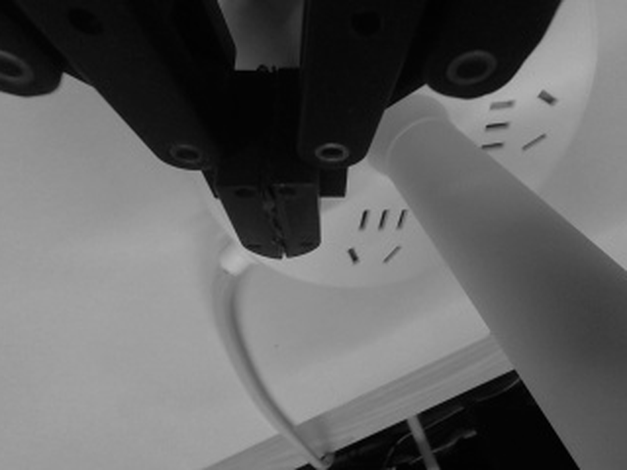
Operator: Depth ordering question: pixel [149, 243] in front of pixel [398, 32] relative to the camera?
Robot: Nope.
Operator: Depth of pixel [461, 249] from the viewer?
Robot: About 80 mm.
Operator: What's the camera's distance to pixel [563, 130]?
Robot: About 125 mm.
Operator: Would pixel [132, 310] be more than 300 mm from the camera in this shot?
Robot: Nope.
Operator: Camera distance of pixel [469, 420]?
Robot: About 1510 mm.
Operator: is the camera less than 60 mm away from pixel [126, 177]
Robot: Nope.
